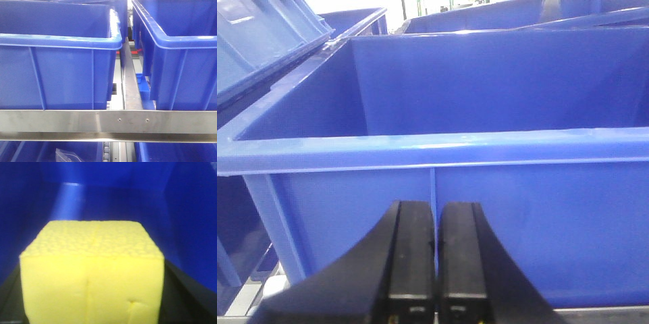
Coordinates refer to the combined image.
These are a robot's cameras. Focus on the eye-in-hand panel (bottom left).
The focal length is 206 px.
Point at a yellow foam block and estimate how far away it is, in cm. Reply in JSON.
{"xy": [91, 270], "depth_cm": 7.9}
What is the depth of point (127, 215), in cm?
46.4
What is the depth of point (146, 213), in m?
0.47
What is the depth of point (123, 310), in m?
0.08
